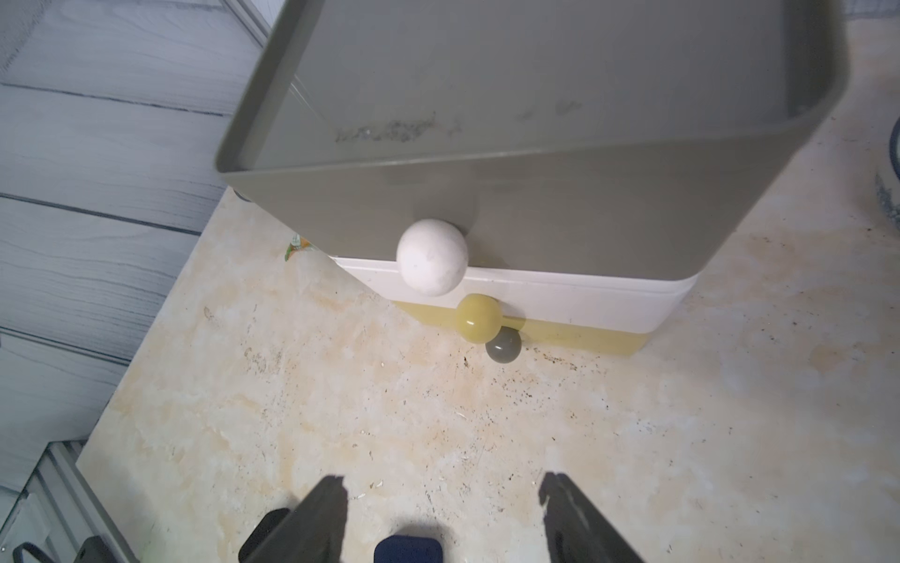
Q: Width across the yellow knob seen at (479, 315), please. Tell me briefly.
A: Best guess: 2.8cm.
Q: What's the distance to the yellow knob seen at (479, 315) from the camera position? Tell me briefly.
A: Maybe 18.6cm.
